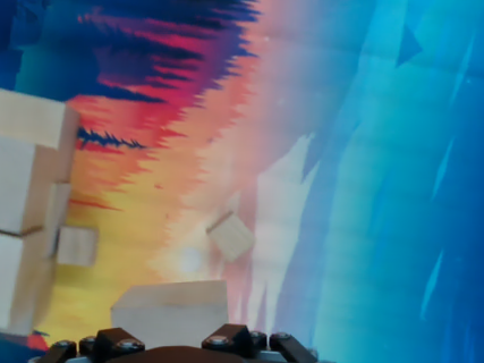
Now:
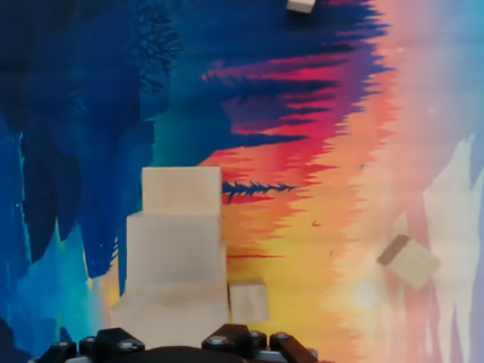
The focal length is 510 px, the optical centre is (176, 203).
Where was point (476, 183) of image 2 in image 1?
[307, 177]
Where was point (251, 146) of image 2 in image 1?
[112, 99]
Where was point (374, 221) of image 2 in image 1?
[211, 194]
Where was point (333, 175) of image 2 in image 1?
[183, 143]
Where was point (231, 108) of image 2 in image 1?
[102, 56]
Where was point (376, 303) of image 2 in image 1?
[197, 269]
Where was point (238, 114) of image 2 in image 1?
[107, 64]
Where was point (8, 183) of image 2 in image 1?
out of view
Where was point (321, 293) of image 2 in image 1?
[149, 251]
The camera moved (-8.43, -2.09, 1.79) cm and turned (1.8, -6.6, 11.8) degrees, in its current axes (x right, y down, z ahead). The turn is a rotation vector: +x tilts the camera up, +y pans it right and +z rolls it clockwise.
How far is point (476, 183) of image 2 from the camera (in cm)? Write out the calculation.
In image 1: (307, 177)
Lens distortion: small
Without the rotation = (307, 177) rotated by (-1.8, 6.6, -11.8) degrees = (364, 159)
Shift in x = 364 - 476 = -112 px
Pixels from centre = 364 - 176 = 188 px
Depth = (focal length * move right - pixels from centre * move ahead) / shift = (510 * (-8.43) - 188 * 1.79) / (-112) = (-4299.3 - 336.52) / (-112) = -4635.82 / (-112) = 41.4 cm
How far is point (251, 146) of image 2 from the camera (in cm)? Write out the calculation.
In image 1: (112, 99)
Lens distortion: small
Without the rotation = (112, 99) rotated by (-1.8, 6.6, -11.8) degrees = (153, 125)
Shift in x = 153 - 251 = -98 px
Pixels from centre = 153 - 176 = -23 px
Depth = (focal length * move right - pixels from centre * move ahead) / shift = (510 * (-8.43) - (-23) * 1.79) / (-98) = (-4299.3 - (-41.17)) / (-98) = -4258.13 / (-98) = 43.5 cm
